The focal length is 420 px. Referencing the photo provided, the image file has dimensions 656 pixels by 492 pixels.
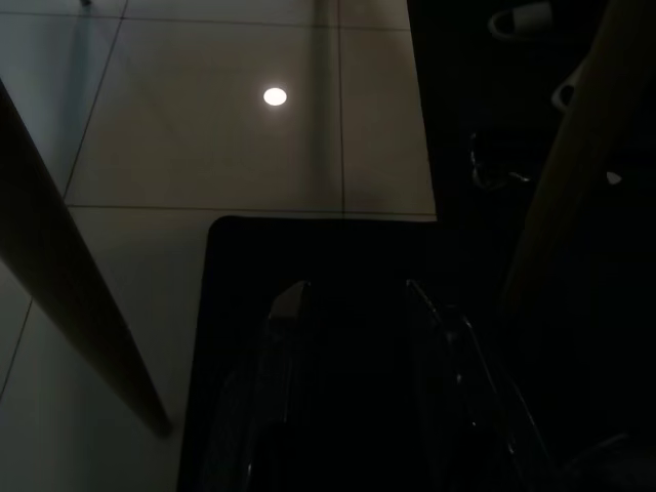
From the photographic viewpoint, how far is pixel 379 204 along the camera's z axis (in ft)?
2.79

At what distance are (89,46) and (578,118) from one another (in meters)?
1.06

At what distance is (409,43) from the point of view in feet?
3.54

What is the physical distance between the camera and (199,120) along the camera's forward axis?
911 millimetres

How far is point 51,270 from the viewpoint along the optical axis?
11.20 inches

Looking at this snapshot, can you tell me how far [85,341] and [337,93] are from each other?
0.79m

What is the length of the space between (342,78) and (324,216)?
1.260ft

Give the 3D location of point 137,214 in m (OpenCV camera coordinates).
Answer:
(-0.380, -0.059, 0.822)

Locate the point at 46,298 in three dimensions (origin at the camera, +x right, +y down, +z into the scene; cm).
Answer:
(-20.7, 3.9, 30.3)

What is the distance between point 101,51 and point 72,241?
0.90m

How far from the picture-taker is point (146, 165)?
2.811ft

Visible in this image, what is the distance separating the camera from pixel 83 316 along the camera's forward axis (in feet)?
1.11

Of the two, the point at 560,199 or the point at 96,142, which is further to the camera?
the point at 96,142

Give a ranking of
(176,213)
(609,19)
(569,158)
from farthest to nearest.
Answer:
(176,213) → (569,158) → (609,19)

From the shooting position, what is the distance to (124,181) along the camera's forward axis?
83.9 centimetres

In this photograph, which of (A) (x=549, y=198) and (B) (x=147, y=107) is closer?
(A) (x=549, y=198)

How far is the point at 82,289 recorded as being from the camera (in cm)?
31.8
